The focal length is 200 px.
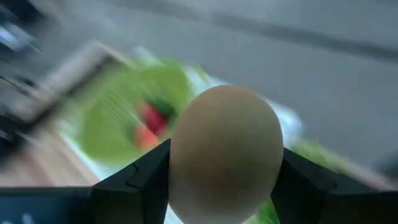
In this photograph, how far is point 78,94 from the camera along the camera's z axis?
23.56 inches

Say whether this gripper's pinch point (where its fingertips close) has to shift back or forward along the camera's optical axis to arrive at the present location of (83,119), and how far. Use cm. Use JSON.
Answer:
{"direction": "forward", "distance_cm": 14.3}

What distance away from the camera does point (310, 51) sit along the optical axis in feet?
5.059

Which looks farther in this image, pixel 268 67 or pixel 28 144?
pixel 268 67

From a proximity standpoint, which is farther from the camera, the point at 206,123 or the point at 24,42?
the point at 24,42

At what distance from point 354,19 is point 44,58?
10.708ft

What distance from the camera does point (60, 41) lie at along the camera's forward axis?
260.3 centimetres

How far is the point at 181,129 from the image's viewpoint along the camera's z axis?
84 mm

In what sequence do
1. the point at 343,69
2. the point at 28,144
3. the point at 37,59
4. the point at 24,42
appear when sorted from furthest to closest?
the point at 24,42 > the point at 37,59 > the point at 343,69 > the point at 28,144

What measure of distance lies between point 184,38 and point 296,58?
3.461 ft

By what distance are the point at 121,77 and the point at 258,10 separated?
208.8 centimetres

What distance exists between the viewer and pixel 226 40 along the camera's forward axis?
6.081ft

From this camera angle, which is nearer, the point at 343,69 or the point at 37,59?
the point at 343,69

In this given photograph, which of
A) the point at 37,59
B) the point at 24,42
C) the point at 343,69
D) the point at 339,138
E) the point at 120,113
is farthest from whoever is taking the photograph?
the point at 24,42

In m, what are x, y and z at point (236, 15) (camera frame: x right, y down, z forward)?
(0.375, -0.977, 2.031)

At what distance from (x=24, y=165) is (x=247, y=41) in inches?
67.37

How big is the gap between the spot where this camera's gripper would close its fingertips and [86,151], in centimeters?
18.5

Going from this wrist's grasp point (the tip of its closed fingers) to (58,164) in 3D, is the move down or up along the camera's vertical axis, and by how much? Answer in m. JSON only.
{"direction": "down", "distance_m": 0.104}

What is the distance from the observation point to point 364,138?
1.108 m

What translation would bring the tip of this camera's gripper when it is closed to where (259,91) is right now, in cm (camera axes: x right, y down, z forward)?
(41.1, -17.5, 133.9)

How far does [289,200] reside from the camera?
0.077 m

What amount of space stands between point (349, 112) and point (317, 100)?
186mm

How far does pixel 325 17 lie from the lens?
67.30 inches

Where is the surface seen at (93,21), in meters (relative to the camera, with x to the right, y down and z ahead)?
(-1.424, -1.217, 2.690)

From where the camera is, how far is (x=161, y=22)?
7.502 feet

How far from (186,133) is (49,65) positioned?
289.9cm

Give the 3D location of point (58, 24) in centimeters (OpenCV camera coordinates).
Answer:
(-203.5, -127.4, 289.2)
